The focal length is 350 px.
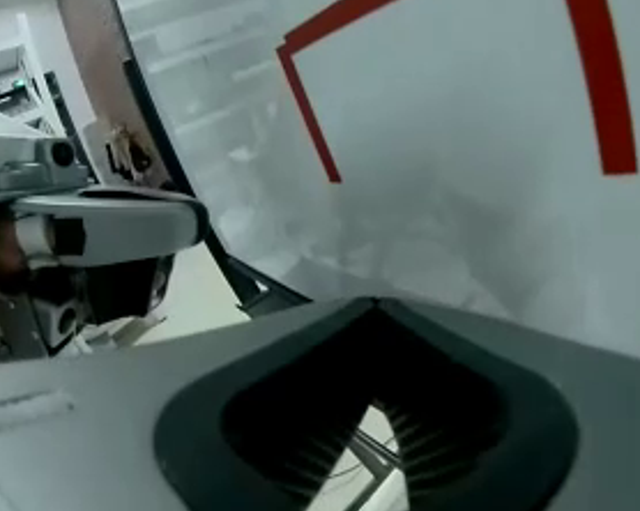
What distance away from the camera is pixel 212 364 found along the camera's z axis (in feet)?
0.26

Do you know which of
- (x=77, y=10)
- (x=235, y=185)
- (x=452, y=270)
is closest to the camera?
(x=452, y=270)

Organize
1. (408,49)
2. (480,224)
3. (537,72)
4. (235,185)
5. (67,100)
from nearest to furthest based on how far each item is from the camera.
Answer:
(537,72)
(408,49)
(480,224)
(235,185)
(67,100)

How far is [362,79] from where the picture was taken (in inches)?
5.04

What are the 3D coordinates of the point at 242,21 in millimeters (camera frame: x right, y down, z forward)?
(-49, -128, 167)

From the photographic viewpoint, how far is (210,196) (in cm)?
42.6

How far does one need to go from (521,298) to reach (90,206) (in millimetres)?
212

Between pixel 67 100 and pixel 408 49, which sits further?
pixel 67 100

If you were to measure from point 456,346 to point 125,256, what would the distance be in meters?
0.17

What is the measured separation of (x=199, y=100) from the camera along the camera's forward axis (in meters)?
0.29

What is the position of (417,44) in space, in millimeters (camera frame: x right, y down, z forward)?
(32, -69, 98)

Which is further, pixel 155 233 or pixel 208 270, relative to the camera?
pixel 208 270

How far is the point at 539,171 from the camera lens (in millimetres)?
96

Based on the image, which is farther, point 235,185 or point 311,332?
point 235,185

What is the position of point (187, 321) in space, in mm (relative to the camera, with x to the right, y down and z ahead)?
(-702, 370, 1945)

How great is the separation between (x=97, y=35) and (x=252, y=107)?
16.397 ft

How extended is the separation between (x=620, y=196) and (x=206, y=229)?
0.19 meters

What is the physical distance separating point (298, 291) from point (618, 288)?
0.958 feet

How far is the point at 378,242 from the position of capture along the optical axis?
198mm

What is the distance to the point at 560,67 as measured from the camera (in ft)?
0.23

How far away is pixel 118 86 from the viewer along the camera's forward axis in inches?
150.32

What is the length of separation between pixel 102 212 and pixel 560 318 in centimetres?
22.0

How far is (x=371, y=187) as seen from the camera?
17.1cm
